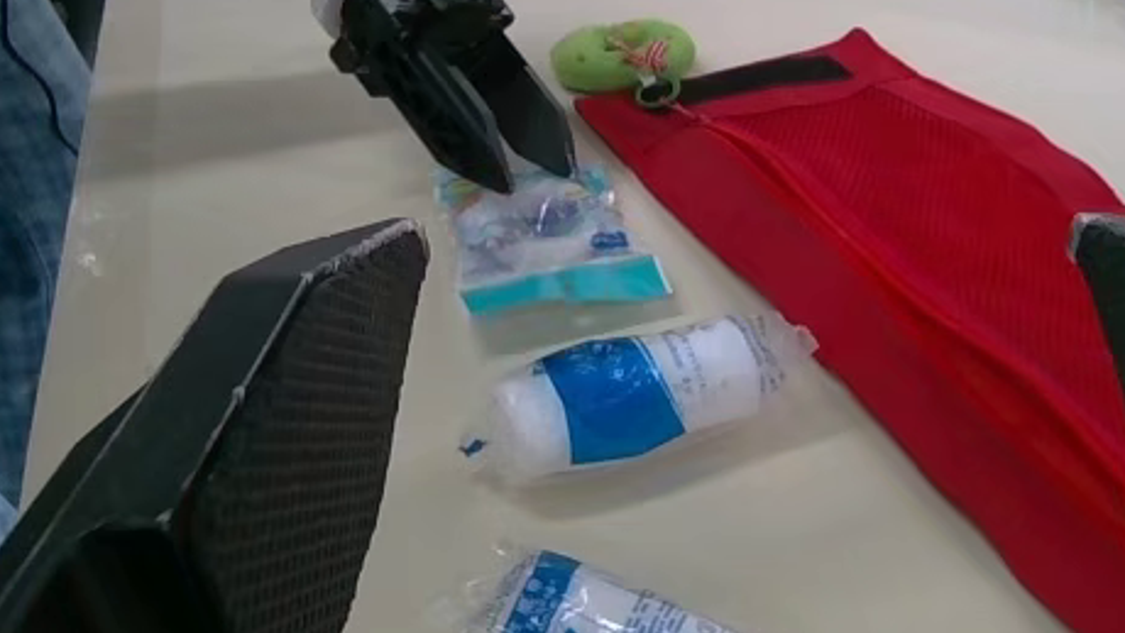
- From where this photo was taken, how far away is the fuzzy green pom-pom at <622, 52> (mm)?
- 468 millimeters
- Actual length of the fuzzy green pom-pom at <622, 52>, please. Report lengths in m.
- 0.075 meters
